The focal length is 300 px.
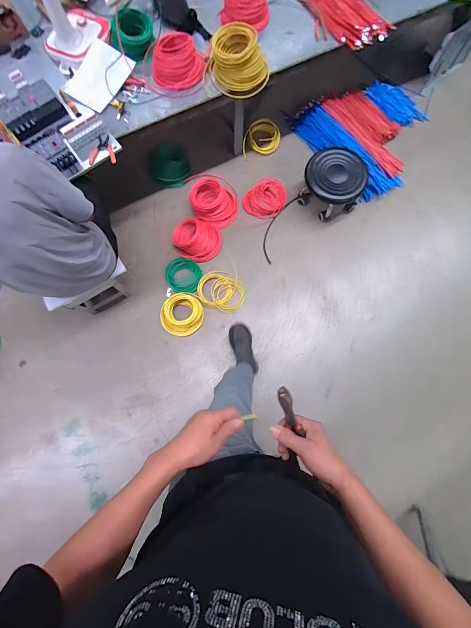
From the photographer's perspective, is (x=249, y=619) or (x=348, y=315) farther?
(x=348, y=315)

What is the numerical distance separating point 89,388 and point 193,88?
1.467 metres

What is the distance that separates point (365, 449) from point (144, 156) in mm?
1773

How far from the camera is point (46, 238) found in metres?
0.902

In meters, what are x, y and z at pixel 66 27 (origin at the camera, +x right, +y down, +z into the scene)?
(-0.736, -1.251, 1.292)

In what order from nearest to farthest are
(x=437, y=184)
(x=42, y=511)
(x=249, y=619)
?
(x=249, y=619) < (x=42, y=511) < (x=437, y=184)

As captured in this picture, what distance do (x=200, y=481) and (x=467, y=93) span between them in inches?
102.48

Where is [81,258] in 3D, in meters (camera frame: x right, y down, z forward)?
(-0.549, -0.197, 1.055)

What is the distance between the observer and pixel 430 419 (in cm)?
143.2

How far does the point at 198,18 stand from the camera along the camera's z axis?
136.6 centimetres

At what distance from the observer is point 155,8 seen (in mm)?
1355

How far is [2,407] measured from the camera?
4.627ft

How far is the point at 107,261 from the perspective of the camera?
1.162m

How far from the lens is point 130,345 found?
1.492m

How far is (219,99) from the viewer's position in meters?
1.342

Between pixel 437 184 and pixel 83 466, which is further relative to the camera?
pixel 437 184

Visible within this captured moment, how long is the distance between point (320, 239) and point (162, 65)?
106.8 cm

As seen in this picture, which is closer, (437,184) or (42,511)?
(42,511)

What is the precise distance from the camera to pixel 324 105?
5.344 feet

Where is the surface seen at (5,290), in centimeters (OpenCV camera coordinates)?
(-119.9, -12.3, 154.1)

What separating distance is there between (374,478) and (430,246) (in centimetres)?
122.6

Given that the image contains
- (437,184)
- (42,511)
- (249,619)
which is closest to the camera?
(249,619)

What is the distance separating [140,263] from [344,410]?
125.1 centimetres
